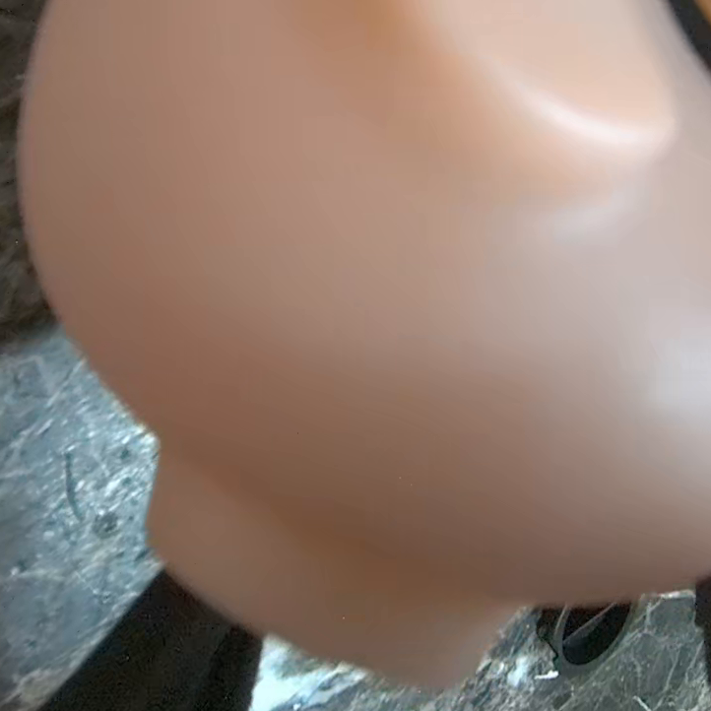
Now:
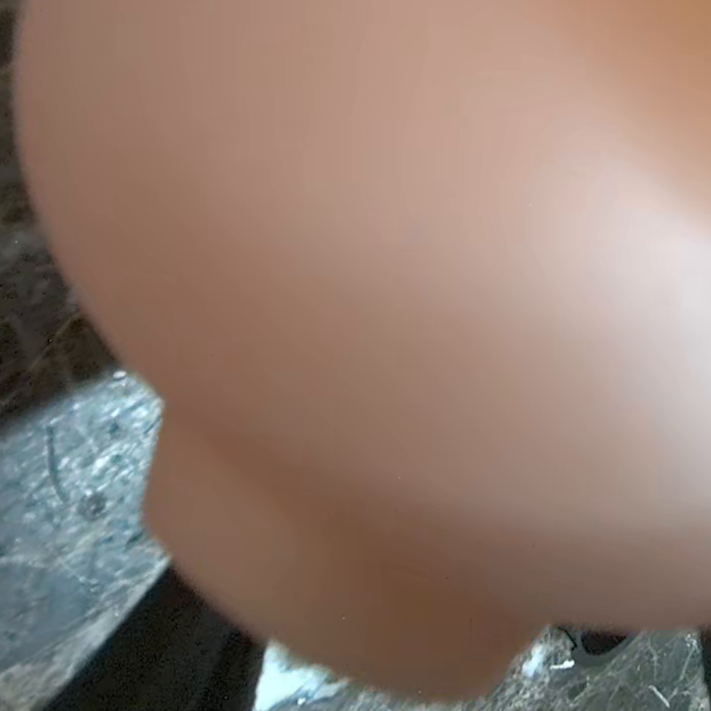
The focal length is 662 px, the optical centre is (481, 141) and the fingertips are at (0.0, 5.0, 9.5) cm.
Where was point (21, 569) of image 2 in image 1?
[41, 582]
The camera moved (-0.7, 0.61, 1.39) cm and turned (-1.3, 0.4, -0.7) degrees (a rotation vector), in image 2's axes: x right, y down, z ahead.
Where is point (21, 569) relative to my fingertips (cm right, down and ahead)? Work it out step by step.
In image 1: (41, 582)
Lens distortion: small
With the camera's turn undone = (41, 582) rotated by (1.3, -0.4, 0.7) degrees = (36, 557)
Shift in x = 36 − 21 = 15 px
Pixels from centre = 36 − 481 = -445 px
Depth = (focal length × move right − pixels from centre × move ahead) ÷ shift = (662 × (-0.7) − (-445) × 1.39) ÷ 15 = (-463.4 − (-618.55)) ÷ 15 = 155.15 ÷ 15 = 10.3 cm
Right of the camera ≈ -7.1 cm
Down from the camera ≈ 6.2 cm
Offset = (right, down, depth) − fingertips = (-7.1, 6.2, 10.3) − (0.0, 5.0, 9.5) = (-7.1, 1.2, 0.8) cm
Is that point where the fingertips would close? no
